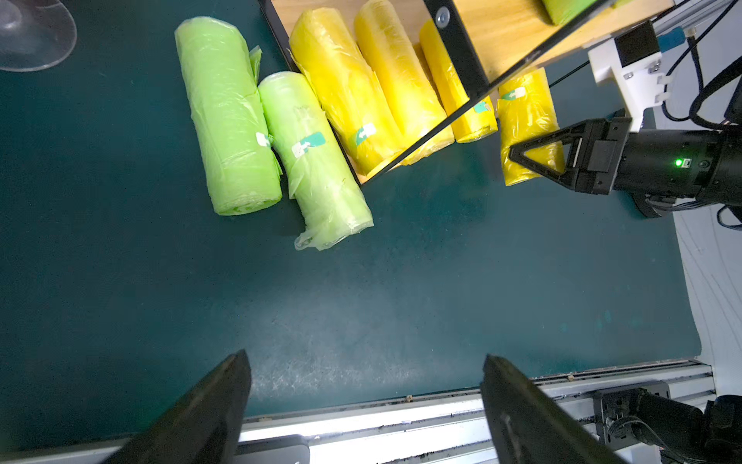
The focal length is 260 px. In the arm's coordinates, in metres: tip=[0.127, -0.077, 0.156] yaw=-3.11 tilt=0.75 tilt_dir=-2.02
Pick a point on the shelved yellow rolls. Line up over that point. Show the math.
Shelved yellow rolls: at (349, 92)
Spot straight below the gripper: (300, 314)
Error right in the picture: about 0.024 m
Error up in the picture: about 0.175 m
Picture right, in the arm's axes = (cos(yaw), sin(yaw)) = (cos(-3.11), sin(-3.11)) = (-1.000, -0.032)
Picture up, in the arm's axes = (-sin(yaw), cos(yaw)) = (0.032, -1.000)
Move = error right * picture right + error up * picture up = 0.024 * (-1.000, -0.032) + 0.175 * (0.032, -1.000) = (-0.018, -0.176) m
Target = tip + move = (0.127, -0.077) + (-0.018, -0.176) = (0.109, -0.253) m
Length of the move = sqrt((-0.018)^2 + (-0.176)^2) = 0.177 m
Already lined up (within 0.02 m)? 0.177 >= 0.02, so no
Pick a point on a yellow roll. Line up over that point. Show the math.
Yellow roll: at (526, 109)
Spot straight below the gripper: (300, 314)
Error right in the picture: about 0.230 m
Error up in the picture: about 0.204 m
Picture right, in the arm's axes = (cos(yaw), sin(yaw)) = (cos(-3.11), sin(-3.11)) = (-1.000, -0.032)
Picture up, in the arm's axes = (-sin(yaw), cos(yaw)) = (0.032, -1.000)
Move = error right * picture right + error up * picture up = 0.230 * (-1.000, -0.032) + 0.204 * (0.032, -1.000) = (-0.223, -0.211) m
Target = tip + move = (0.127, -0.077) + (-0.223, -0.211) = (-0.096, -0.288) m
Length of the move = sqrt((-0.223)^2 + (-0.211)^2) = 0.307 m
Already lined up (within 0.02 m)? 0.307 >= 0.02, so no
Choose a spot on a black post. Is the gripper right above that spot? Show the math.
Black post: at (461, 59)
Spot straight below the gripper: (300, 314)
Error right in the picture: about 0.040 m
Error up in the picture: about 0.123 m
Picture right, in the arm's axes = (cos(yaw), sin(yaw)) = (cos(-3.11), sin(-3.11)) = (-1.000, -0.032)
Picture up, in the arm's axes = (-sin(yaw), cos(yaw)) = (0.032, -1.000)
Move = error right * picture right + error up * picture up = 0.040 * (-1.000, -0.032) + 0.123 * (0.032, -1.000) = (-0.036, -0.124) m
Target = tip + move = (0.127, -0.077) + (-0.036, -0.124) = (0.091, -0.201) m
Length of the move = sqrt((-0.036)^2 + (-0.124)^2) = 0.129 m
Lined up (within 0.02 m)? 0.129 >= 0.02, so no
